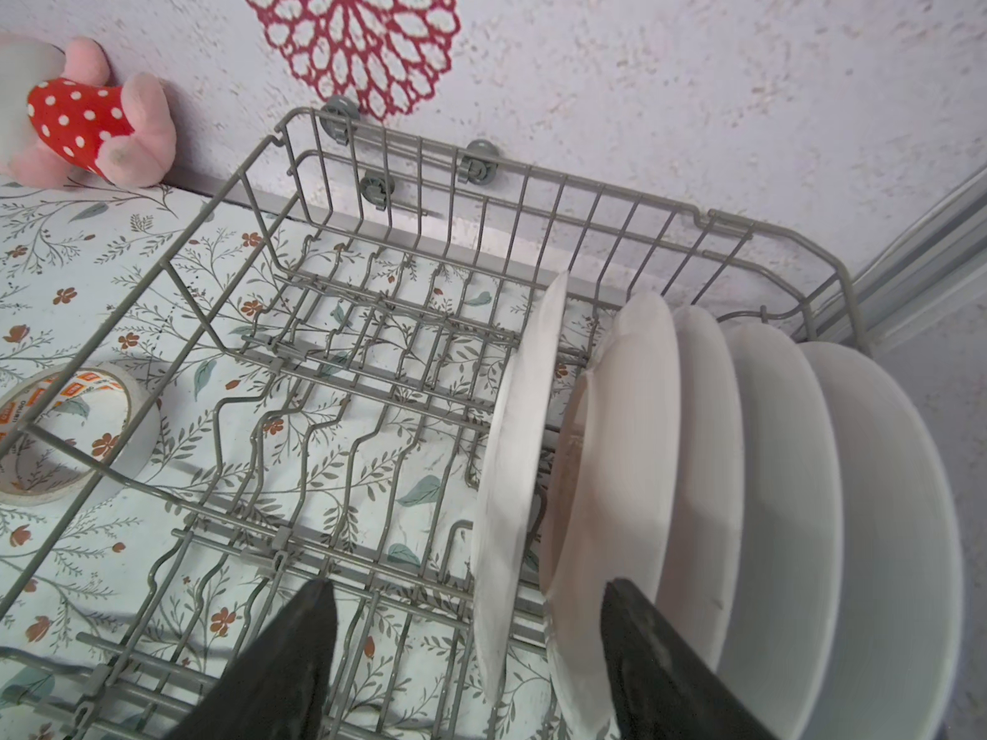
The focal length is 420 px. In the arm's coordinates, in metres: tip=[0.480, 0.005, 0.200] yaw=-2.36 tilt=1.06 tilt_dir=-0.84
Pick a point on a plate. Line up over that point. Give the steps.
Plate: at (892, 672)
Where the gripper would land: (437, 642)
Offset right in the picture: about 0.120 m
Offset up in the picture: about -0.014 m
Picture right, in the arm's axes = (cos(yaw), sin(yaw)) = (cos(-2.36), sin(-2.36)) = (-0.710, -0.704)
Picture up, in the arm's axes = (-sin(yaw), cos(yaw)) = (0.704, -0.710)
Move = offset right * picture right + offset up * picture up = 0.120 * (-0.710, -0.704) + (-0.014) * (0.704, -0.710) = (-0.095, -0.075) m
New position = tip + move = (0.480, 0.005) + (-0.095, -0.075) = (0.385, -0.070) m
Distance to move = sqrt((-0.095)^2 + (-0.075)^2) = 0.121 m
Lined up before moving (within 0.02 m)? 0.121 >= 0.02, so no
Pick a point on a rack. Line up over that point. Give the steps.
Rack: at (443, 235)
Where the gripper would land: (437, 642)
Offset right in the picture: about -0.005 m
Offset up in the picture: about 0.308 m
Picture right, in the arm's axes = (cos(yaw), sin(yaw)) = (cos(-2.36), sin(-2.36)) = (-0.710, -0.704)
Picture up, in the arm's axes = (-sin(yaw), cos(yaw)) = (0.704, -0.710)
Move = offset right * picture right + offset up * picture up = -0.005 * (-0.710, -0.704) + 0.308 * (0.704, -0.710) = (0.220, -0.215) m
New position = tip + move = (0.480, 0.005) + (0.220, -0.215) = (0.700, -0.210) m
Distance to move = sqrt(0.220^2 + (-0.215)^2) = 0.308 m
Lined up before moving (within 0.02 m)? 0.308 >= 0.02, so no
